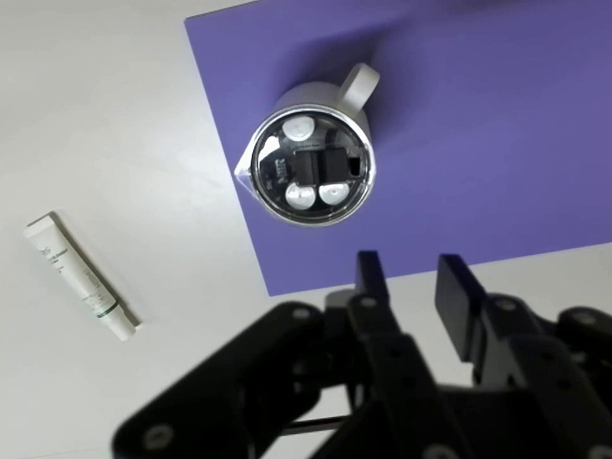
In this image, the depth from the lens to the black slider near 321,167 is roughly 31.3 centimeters.
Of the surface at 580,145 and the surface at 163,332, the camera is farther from the surface at 163,332.
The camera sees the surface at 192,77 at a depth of 38.6 centimeters.
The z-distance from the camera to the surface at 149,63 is 38.4 centimeters.
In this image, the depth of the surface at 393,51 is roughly 36.3 centimeters.
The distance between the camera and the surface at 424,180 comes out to 40.6 centimeters.
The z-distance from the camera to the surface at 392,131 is 38.9 centimeters.
